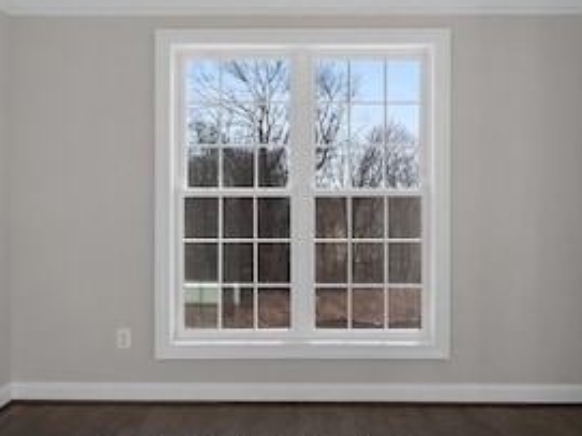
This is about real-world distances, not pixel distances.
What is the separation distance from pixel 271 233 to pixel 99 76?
4.69 ft

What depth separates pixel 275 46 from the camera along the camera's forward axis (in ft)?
14.7

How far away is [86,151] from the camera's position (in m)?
4.46

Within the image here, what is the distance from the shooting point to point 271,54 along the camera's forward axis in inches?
179

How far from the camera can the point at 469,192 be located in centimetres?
444

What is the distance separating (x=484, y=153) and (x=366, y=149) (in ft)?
2.39

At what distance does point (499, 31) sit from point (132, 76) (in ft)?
7.43

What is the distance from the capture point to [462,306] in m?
4.46

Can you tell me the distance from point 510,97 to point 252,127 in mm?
1607

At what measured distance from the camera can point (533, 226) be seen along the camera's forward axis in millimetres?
4431

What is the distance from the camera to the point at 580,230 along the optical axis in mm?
4419

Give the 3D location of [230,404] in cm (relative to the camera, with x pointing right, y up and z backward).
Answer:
(-36, -112, -444)

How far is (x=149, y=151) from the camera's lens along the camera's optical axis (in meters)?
4.45

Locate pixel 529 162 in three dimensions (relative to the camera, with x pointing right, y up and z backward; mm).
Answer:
(1462, 346, -4419)

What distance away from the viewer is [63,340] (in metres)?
4.51

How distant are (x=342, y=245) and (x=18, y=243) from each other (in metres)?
2.00

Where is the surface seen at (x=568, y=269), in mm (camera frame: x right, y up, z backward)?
(1694, -310, -4431)

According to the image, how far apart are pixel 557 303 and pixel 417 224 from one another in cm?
97
